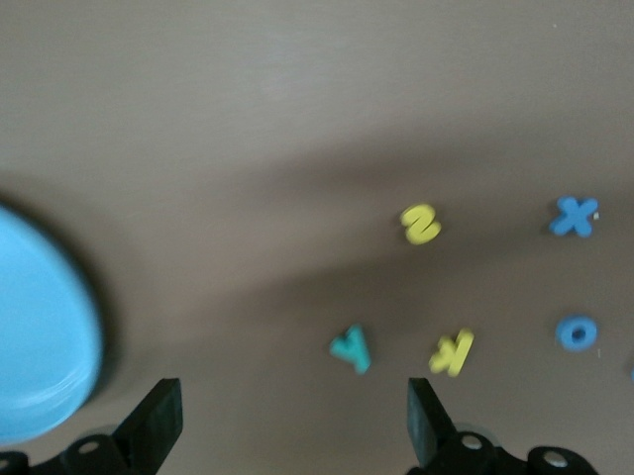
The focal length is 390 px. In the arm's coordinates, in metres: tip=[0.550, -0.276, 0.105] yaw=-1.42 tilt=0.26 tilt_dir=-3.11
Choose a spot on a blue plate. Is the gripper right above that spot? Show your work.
Blue plate: pixel (52, 345)
Spot straight below the gripper: (309, 275)
Error right in the picture ≈ -0.192 m
Error up in the picture ≈ -0.051 m
Picture right, in the arm's axes = (cos(yaw), sin(yaw)) = (cos(-1.42), sin(-1.42)) = (0.150, -0.989)
Picture up, in the arm's axes = (-sin(yaw), cos(yaw)) = (0.989, 0.150)
Move = error right × picture right + error up × picture up = -0.192 × (0.150, -0.989) + (-0.051) × (0.989, 0.150) = (-0.079, 0.182) m
Goal = tip + move = (0.550, -0.276) + (-0.079, 0.182) = (0.471, -0.094) m
Length of the move = √((-0.079)² + 0.182²) = 0.198 m
Lined up (within 0.02 m)? 0.198 ≥ 0.02, so no
